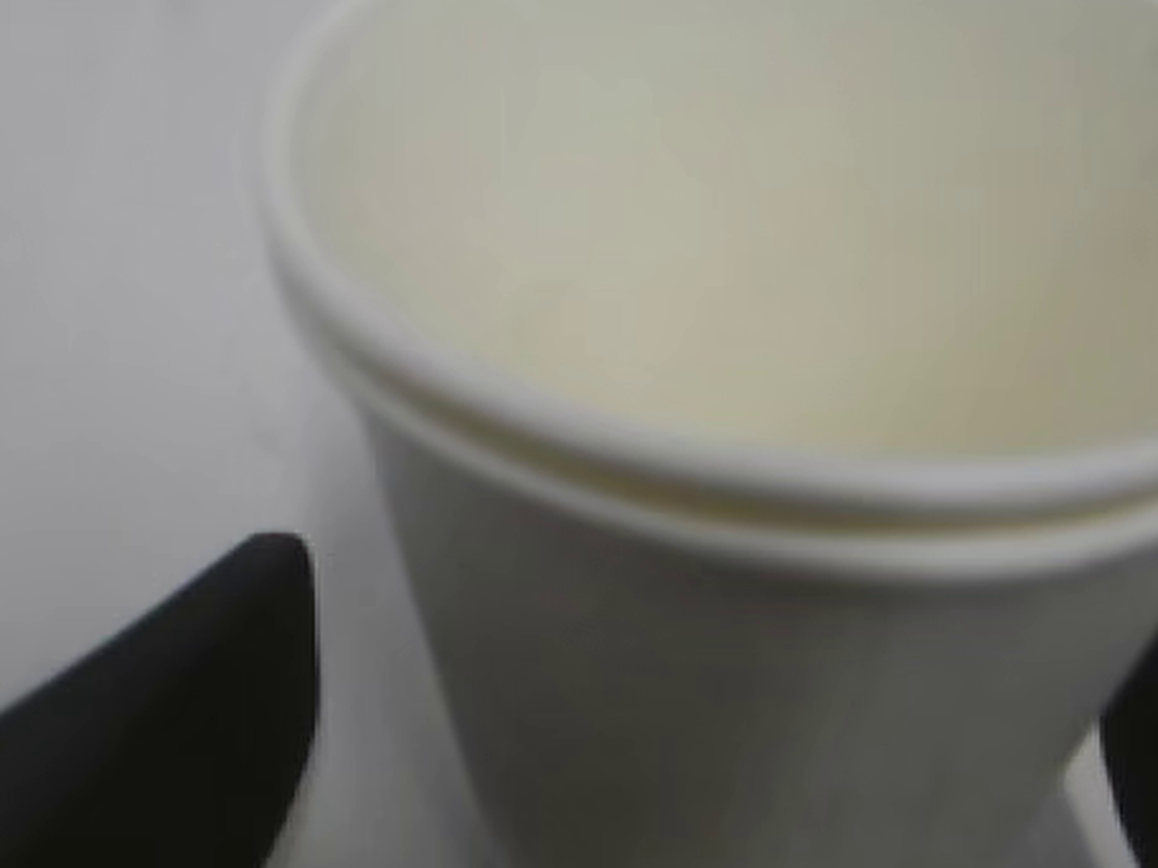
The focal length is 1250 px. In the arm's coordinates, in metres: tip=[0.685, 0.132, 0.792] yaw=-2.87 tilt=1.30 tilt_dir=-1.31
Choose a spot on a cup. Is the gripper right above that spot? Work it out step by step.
Cup: pixel (821, 298)
Spot straight below the gripper: (717, 774)
Offset right in the picture ≈ 0.008 m
Offset up in the picture ≈ 0.030 m
Picture right, in the arm's axes = (cos(yaw), sin(yaw)) = (cos(-2.87), sin(-2.87)) = (-0.963, -0.268)
Picture up, in the arm's axes = (-sin(yaw), cos(yaw)) = (0.268, -0.963)
Move = offset right × picture right + offset up × picture up = 0.008 × (-0.963, -0.268) + 0.030 × (0.268, -0.963) = (0.000, -0.031) m
New position = tip + move = (0.685, 0.132) + (0.000, -0.031) = (0.685, 0.101) m
Length of the move = √(0.000² + (-0.031)²) = 0.031 m
Lined up (within 0.02 m)? 0.031 ≥ 0.02, so no
